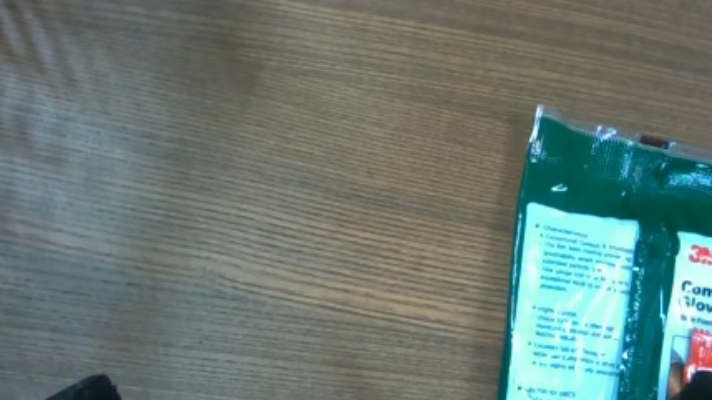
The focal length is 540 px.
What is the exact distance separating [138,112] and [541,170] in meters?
0.177

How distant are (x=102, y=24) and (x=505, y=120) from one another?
0.600ft

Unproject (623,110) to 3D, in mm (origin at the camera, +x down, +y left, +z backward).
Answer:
(-43, -129, -250)

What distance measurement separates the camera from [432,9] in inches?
9.99

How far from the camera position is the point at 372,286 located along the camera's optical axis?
231 mm

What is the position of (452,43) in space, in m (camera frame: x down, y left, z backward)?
(-0.073, -0.046, -0.251)

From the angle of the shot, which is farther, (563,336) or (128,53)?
(128,53)

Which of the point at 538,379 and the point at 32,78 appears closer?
the point at 538,379

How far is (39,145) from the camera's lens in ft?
0.771

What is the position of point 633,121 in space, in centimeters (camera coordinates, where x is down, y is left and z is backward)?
(-3.8, -13.4, -24.9)

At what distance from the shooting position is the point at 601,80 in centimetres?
25.2

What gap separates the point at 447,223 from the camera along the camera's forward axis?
0.237 metres

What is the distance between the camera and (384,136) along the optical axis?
0.794 feet

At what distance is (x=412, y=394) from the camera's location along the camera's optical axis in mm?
224

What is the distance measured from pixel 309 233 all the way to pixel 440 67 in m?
0.097

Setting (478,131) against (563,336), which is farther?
(478,131)

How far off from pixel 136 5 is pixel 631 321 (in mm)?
256

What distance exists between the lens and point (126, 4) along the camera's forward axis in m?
0.247

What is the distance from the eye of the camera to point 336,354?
8.88 inches

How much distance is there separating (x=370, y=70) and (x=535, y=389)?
0.156 meters

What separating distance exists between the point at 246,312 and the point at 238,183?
55 mm
